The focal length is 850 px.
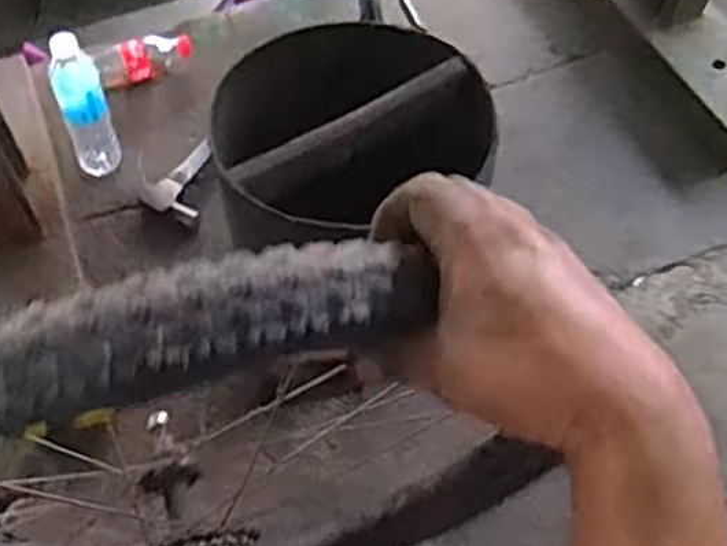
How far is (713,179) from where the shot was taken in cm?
119.0

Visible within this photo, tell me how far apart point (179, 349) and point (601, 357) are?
16.4 centimetres

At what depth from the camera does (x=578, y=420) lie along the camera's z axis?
33.2 centimetres

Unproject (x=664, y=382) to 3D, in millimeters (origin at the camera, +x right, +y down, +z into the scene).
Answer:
(114, 42, 330)

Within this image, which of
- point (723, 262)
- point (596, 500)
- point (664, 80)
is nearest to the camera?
point (596, 500)

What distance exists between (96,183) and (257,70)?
15.47 inches

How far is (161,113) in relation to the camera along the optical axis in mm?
1294

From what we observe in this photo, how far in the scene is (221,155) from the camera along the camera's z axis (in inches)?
36.59

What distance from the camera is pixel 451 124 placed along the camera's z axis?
2.953ft

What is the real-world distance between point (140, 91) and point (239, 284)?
103.5cm

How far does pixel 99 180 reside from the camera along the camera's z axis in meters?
1.208

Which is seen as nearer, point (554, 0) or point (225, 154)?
point (225, 154)

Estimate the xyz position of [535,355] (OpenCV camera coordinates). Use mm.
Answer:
(68, 33, 338)

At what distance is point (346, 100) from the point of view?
937 millimetres

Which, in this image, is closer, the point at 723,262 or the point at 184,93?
the point at 723,262

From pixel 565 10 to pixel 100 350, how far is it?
48.41 inches

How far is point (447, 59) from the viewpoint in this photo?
92.5cm

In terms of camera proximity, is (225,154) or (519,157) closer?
(225,154)

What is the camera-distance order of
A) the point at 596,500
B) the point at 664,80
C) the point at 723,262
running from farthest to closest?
1. the point at 664,80
2. the point at 723,262
3. the point at 596,500

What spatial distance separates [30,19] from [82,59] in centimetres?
32.5

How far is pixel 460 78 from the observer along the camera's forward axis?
35.82 inches

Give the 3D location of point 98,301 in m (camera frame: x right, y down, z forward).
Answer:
(-0.105, 0.011, 0.329)

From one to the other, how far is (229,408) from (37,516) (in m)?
0.255
